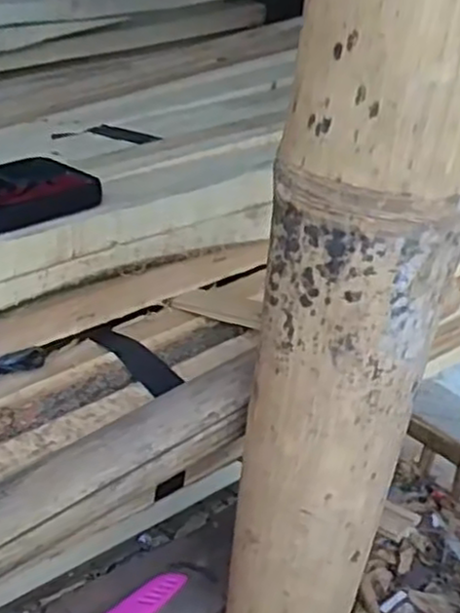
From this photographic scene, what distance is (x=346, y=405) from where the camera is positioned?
1.157ft

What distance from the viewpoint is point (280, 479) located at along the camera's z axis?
38.7cm

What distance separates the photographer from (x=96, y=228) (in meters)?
0.467

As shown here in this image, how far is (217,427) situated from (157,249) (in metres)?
0.148

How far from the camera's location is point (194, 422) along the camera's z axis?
408 millimetres

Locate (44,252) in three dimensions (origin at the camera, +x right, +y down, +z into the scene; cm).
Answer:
(-11.4, -3.2, 44.5)

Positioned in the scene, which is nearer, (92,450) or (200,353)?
(92,450)

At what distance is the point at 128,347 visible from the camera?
1.652ft

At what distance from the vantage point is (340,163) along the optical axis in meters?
0.299

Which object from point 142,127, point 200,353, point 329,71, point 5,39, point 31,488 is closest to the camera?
point 329,71

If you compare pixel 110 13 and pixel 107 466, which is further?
pixel 110 13

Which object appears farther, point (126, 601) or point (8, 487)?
point (126, 601)

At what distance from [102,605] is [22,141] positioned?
1.308 ft

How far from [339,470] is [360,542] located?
69 millimetres

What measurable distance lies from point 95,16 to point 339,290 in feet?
2.768

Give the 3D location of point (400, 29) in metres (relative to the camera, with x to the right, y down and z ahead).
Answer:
(0.057, -0.093, 0.272)

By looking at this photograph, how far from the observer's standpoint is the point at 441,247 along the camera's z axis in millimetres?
317

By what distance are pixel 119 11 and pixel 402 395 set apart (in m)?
0.874

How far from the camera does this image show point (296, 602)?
1.413 ft

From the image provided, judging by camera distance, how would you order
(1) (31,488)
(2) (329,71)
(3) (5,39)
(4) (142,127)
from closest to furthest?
(2) (329,71), (1) (31,488), (4) (142,127), (3) (5,39)

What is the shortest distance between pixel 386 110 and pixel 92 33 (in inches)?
33.53

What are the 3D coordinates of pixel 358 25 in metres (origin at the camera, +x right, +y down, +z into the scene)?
(0.044, -0.097, 0.277)

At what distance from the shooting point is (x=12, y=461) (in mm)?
400
